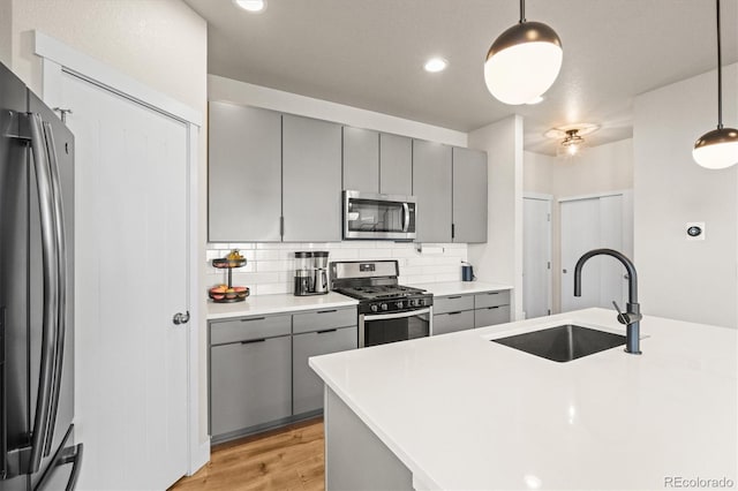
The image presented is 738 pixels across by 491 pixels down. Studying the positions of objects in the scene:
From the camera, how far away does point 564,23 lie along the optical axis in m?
2.13

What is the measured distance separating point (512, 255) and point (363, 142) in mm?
1954

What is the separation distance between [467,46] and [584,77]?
3.77ft

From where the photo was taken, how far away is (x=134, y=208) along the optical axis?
1620 mm

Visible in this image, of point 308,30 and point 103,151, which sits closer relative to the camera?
point 103,151

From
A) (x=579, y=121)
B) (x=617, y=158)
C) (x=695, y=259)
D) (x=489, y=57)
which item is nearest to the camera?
(x=489, y=57)

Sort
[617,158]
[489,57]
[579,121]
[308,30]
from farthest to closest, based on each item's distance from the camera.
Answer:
1. [617,158]
2. [579,121]
3. [308,30]
4. [489,57]

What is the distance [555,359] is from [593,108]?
282 cm

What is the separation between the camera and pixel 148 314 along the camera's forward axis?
5.58ft

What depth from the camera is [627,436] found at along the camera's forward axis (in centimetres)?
78

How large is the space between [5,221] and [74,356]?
0.78 metres

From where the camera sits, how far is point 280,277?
119 inches

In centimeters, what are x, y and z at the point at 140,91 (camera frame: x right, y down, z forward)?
(-109, -73, 163)

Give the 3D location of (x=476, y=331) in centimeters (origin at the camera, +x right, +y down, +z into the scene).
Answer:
(54, 43, 173)

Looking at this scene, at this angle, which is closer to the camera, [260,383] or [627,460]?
[627,460]

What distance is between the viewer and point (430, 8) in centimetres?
201

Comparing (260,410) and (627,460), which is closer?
(627,460)

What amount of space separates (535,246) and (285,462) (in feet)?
14.2

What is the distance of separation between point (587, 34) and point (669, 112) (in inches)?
52.3

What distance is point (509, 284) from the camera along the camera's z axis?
3660 millimetres

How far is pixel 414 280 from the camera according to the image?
3.74 meters

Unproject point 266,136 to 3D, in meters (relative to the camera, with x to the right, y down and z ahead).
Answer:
(-0.79, -0.85, 2.66)

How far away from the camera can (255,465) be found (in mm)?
2080
